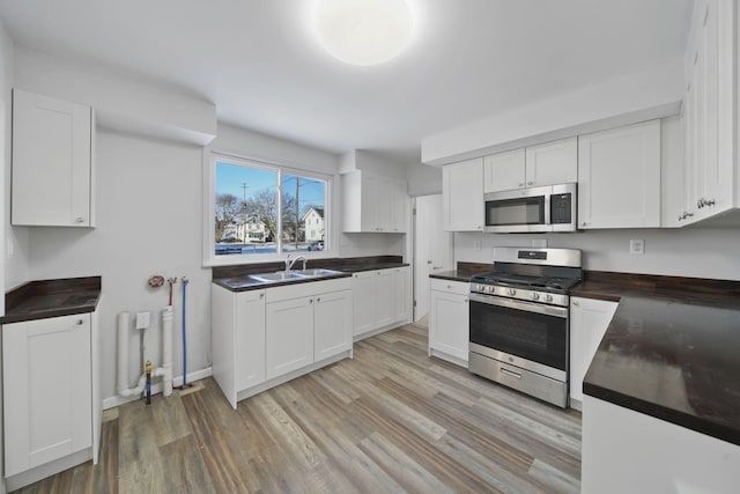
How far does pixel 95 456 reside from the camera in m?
1.73

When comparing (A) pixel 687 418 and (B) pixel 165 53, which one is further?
(B) pixel 165 53

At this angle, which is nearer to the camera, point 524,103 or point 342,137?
point 524,103

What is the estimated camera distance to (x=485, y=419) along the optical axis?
216 cm

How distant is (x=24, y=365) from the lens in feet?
4.99

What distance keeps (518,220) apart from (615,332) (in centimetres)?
173

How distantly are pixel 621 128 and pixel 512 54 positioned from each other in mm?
1186

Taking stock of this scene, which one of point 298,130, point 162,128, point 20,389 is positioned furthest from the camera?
point 298,130

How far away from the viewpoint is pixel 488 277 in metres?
2.81

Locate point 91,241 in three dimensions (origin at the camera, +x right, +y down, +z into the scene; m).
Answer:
(-2.15, -0.04, 2.25)

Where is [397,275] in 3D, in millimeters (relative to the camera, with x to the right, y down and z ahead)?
(396, 421, 4250)

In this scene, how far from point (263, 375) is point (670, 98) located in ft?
11.8

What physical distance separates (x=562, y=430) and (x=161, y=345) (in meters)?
3.22

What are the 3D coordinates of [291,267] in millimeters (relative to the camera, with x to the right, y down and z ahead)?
(-942, 251, 3523)

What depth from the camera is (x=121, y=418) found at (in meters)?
2.17

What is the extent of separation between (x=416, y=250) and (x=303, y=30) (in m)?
3.37

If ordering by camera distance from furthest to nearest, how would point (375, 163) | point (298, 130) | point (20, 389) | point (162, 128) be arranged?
point (375, 163) > point (298, 130) > point (162, 128) > point (20, 389)

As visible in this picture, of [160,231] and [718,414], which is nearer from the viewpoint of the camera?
[718,414]

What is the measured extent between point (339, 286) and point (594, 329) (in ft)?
7.25

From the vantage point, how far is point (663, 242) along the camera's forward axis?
91.9 inches

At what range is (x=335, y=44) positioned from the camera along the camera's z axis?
1.51m

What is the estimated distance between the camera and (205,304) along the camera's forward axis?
280 centimetres

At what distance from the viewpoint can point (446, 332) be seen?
307 centimetres
